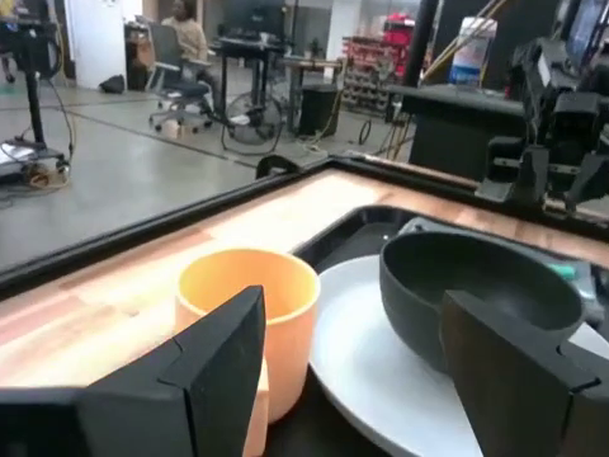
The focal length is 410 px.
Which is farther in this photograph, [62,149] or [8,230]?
[62,149]

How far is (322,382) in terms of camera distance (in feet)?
0.85

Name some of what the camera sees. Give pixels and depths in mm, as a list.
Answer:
- cup (292, 333): 224 mm

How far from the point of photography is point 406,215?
577mm

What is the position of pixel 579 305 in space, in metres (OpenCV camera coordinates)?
(0.188, 0.053, 0.273)

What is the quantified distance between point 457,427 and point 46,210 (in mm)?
2769

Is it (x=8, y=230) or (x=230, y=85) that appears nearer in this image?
(x=8, y=230)

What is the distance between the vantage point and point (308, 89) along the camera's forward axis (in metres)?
4.30

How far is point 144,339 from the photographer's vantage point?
313 mm

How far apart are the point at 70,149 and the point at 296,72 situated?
2341 mm

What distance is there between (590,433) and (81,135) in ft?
14.63

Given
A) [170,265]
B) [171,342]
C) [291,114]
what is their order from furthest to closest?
[291,114]
[170,265]
[171,342]

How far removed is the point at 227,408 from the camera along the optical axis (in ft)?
0.24

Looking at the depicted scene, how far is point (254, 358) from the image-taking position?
92mm

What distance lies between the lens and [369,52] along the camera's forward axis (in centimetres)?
475.0

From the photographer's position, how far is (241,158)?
356.9 cm

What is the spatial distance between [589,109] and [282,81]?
4440mm

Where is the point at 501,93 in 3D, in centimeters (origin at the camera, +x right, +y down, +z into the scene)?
(61.2, -41.9, 125.3)
